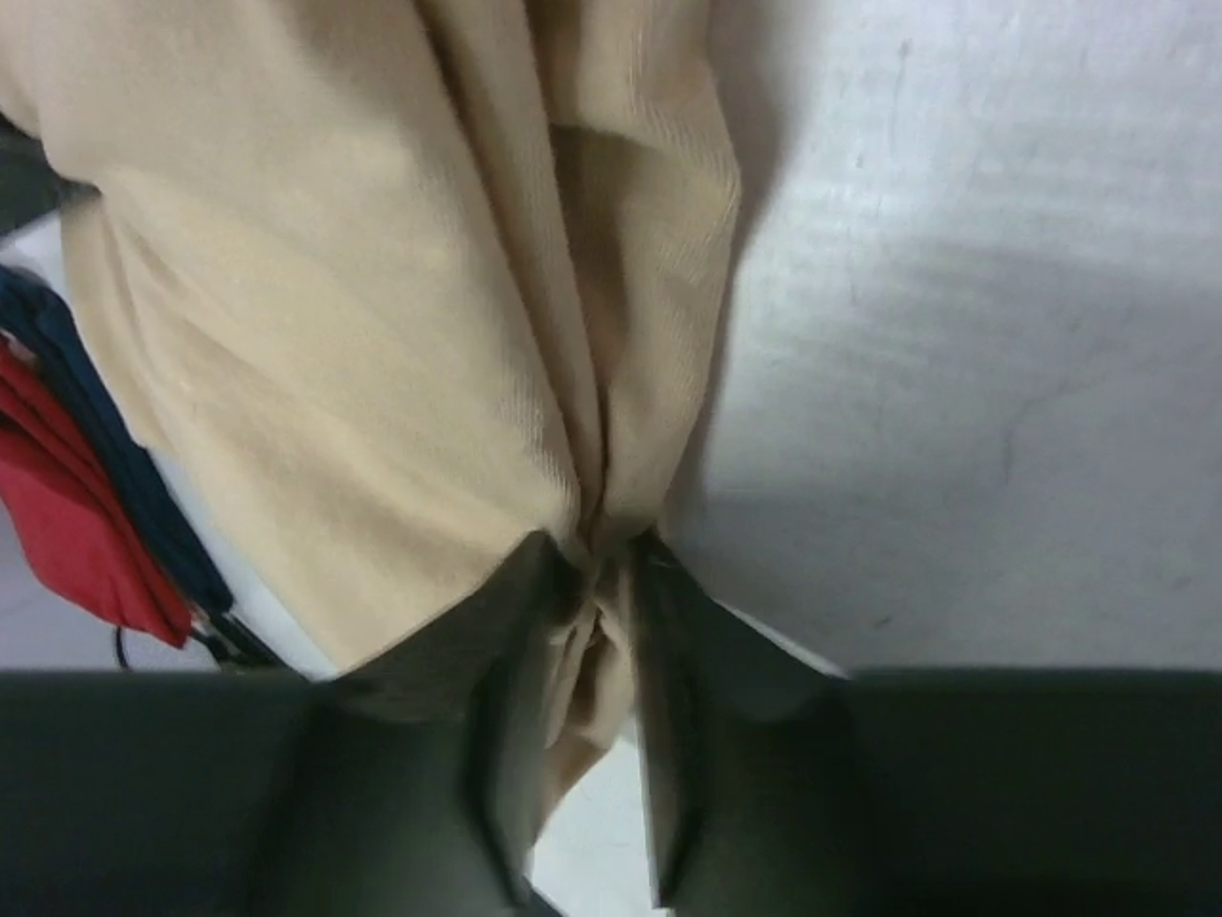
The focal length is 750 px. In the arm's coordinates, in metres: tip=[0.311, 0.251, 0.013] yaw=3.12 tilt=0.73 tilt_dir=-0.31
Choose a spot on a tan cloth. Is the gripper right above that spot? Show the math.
Tan cloth: at (396, 262)
Going straight down, the gripper lands at: (617, 529)
Gap right in the picture ≈ -0.026 m
Gap up in the picture ≈ 0.058 m
Picture right, in the arm's axes = (cos(yaw), sin(yaw)) = (cos(3.12), sin(3.12)) = (-1.000, 0.022)
Picture up, in the arm's axes = (-sin(yaw), cos(yaw)) = (-0.022, -1.000)
Move = gap right · picture right + gap up · picture up = -0.026 · (-1.000, 0.022) + 0.058 · (-0.022, -1.000) = (0.025, -0.059) m
New position = tip + move = (0.311, 0.251) + (0.025, -0.059) = (0.336, 0.192) m
Distance to move = √(0.025² + (-0.059)²) = 0.064 m
Lined up (within 0.02 m)? 0.064 ≥ 0.02, so no
